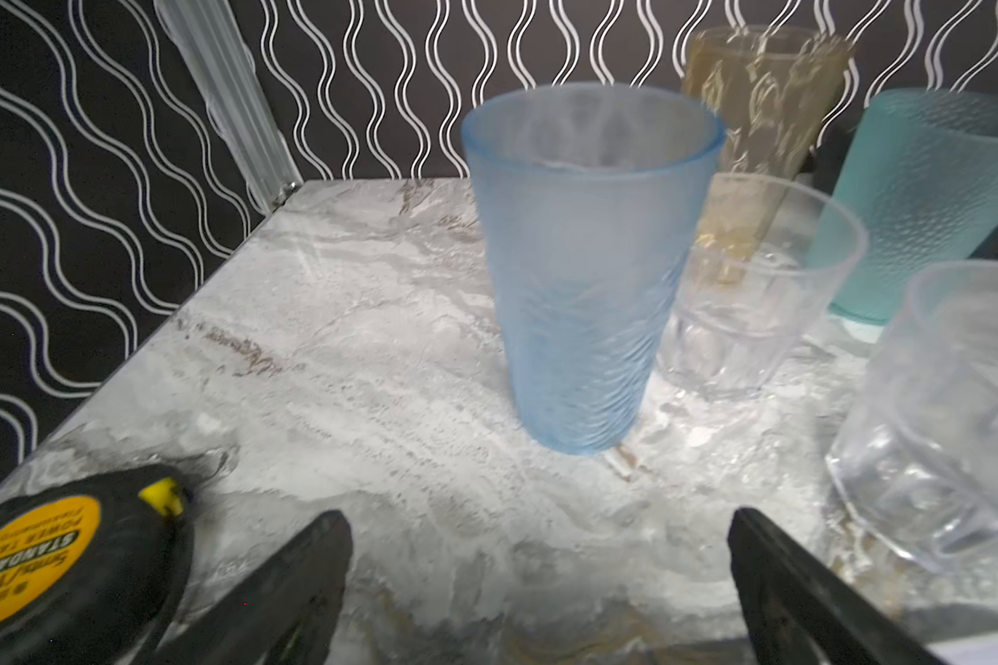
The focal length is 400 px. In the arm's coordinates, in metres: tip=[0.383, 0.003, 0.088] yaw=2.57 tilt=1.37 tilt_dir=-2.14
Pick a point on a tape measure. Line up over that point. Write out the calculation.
Tape measure: pixel (85, 549)
Spot straight below the gripper: (545, 634)
Gap right in the image ≈ -0.155 m
Gap up in the image ≈ 0.013 m
Image right, in the arm's axes = (cos(yaw), sin(yaw)) = (cos(2.57), sin(2.57)) = (-0.841, 0.541)
Image up, in the arm's axes = (-sin(yaw), cos(yaw)) = (-0.541, -0.841)
Move = gap right × image right + gap up × image up = -0.155 × (-0.841, 0.541) + 0.013 × (-0.541, -0.841) = (0.123, -0.095) m
New position = tip + move = (0.383, 0.003) + (0.123, -0.095) = (0.506, -0.092) m
Distance to move = √(0.123² + (-0.095)²) = 0.155 m
Lined up before moving (within 0.02 m)? 0.155 ≥ 0.02, so no
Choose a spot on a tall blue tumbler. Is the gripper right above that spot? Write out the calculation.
Tall blue tumbler: pixel (950, 155)
Spot straight below the gripper: (545, 634)
Gap right in the image ≈ 0.190 m
Gap up in the image ≈ 0.141 m
Image right, in the arm's axes = (cos(yaw), sin(yaw)) = (cos(2.57), sin(2.57)) = (-0.841, 0.541)
Image up, in the arm's axes = (-sin(yaw), cos(yaw)) = (-0.541, -0.841)
Move = gap right × image right + gap up × image up = 0.190 × (-0.841, 0.541) + 0.141 × (-0.541, -0.841) = (-0.236, -0.016) m
New position = tip + move = (0.383, 0.003) + (-0.236, -0.016) = (0.147, -0.013) m
Distance to move = √((-0.236)² + (-0.016)²) = 0.237 m
Lined up (within 0.02 m)? 0.237 ≥ 0.02, so no
